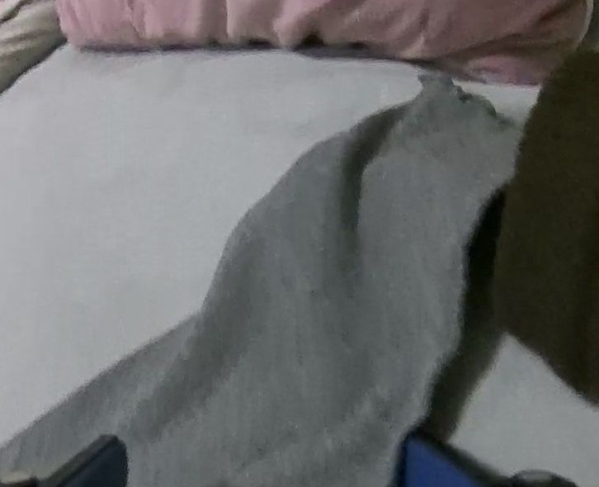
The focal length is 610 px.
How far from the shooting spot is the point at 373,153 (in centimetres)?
19.7

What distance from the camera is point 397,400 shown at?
14.2 centimetres

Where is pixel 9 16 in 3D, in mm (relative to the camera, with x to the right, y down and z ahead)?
(-384, -314, 720)

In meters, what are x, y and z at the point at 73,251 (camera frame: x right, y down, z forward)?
(-0.109, 0.002, 0.283)

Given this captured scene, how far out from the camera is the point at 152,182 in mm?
287

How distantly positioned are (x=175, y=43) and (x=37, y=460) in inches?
12.58

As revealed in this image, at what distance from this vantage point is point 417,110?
20.4 centimetres

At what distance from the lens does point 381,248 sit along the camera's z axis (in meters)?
0.169

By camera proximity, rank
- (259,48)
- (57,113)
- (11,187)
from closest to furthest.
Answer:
1. (259,48)
2. (11,187)
3. (57,113)

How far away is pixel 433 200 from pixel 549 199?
0.047 meters

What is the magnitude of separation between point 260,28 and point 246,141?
91 mm

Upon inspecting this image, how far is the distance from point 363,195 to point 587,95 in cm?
8.7

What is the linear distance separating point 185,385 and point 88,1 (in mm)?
434

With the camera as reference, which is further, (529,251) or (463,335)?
(463,335)

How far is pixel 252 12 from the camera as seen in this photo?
0.316 m

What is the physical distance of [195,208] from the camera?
0.251 meters

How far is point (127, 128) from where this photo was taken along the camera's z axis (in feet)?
1.175

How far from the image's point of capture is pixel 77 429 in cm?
18.7

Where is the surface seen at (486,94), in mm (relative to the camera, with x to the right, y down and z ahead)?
(69, -56, 216)

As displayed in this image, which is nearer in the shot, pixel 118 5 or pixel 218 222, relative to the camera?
pixel 218 222

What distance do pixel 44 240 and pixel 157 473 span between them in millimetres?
188

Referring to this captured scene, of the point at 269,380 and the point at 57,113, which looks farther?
the point at 57,113

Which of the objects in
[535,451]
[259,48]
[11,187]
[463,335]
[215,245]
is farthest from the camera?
[11,187]
